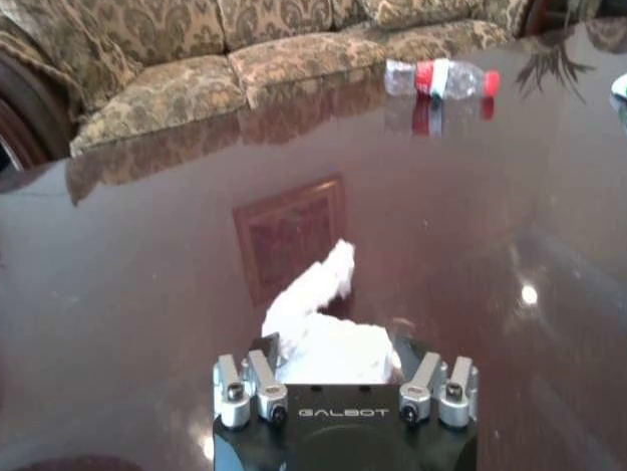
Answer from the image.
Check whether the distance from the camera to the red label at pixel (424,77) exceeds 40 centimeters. Yes
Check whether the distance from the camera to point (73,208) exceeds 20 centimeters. Yes
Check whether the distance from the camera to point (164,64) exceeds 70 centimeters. Yes
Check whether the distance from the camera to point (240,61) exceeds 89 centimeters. Yes
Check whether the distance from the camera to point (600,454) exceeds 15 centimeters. Yes
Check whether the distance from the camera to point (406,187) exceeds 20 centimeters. Yes
